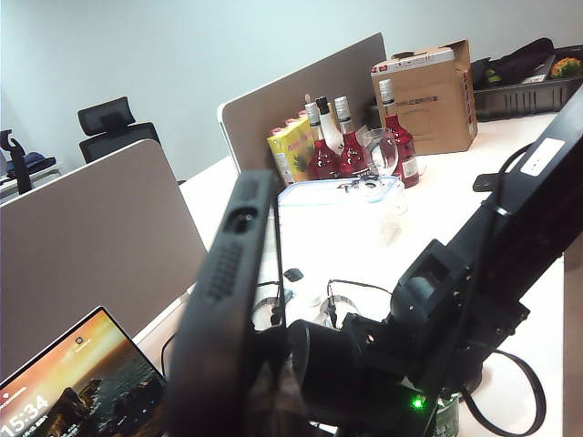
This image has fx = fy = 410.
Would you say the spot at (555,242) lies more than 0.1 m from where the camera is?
Yes.

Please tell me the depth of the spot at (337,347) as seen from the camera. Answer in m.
Depth: 0.26 m.

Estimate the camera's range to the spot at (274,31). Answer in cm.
Close to 240 cm.

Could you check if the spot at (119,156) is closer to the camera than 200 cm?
Yes.

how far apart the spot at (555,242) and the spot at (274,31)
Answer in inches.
Looks like 96 in.

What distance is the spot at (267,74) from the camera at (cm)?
It's 258 cm away.

